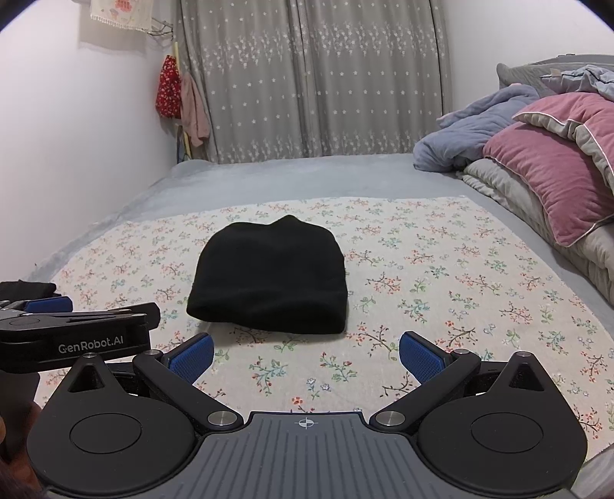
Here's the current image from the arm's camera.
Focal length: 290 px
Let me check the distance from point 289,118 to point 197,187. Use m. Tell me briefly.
~1.40 m
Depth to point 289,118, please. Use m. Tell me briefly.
2.20 m or so.
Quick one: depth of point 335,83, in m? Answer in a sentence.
It's about 2.04 m away.
